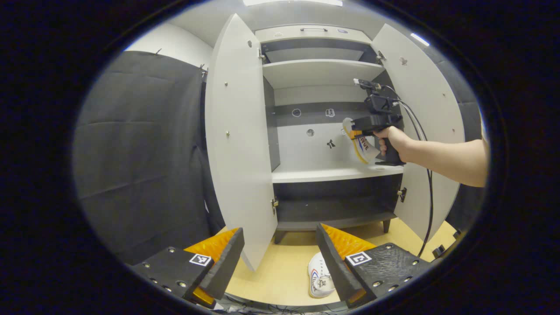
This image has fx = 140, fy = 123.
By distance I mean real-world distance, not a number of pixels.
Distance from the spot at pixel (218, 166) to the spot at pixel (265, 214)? approximately 22.9 centimeters
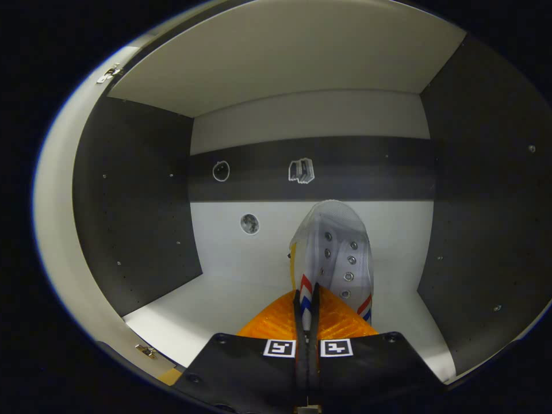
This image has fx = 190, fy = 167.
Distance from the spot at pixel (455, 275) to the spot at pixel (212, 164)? approximately 47.8 centimeters
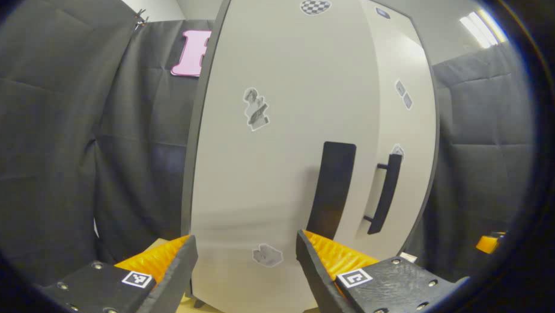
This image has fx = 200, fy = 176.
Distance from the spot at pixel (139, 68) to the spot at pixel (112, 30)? approximately 34.5 centimeters
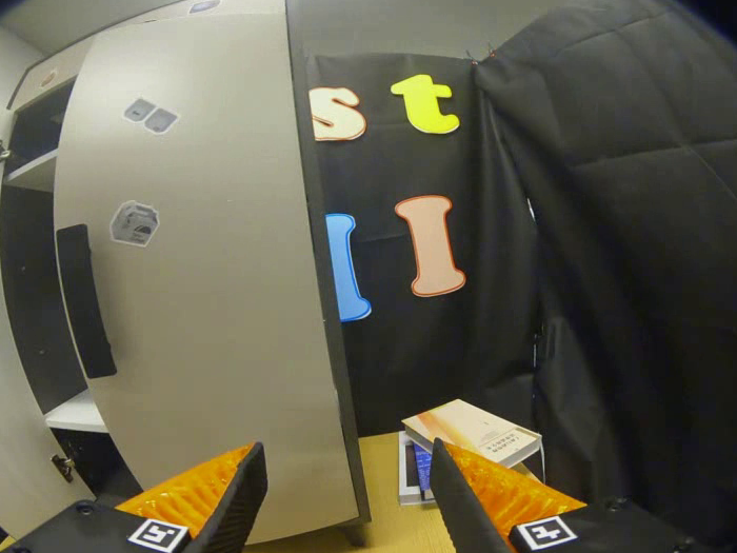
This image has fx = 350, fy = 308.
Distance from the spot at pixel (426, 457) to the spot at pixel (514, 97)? approximately 111.6 centimeters
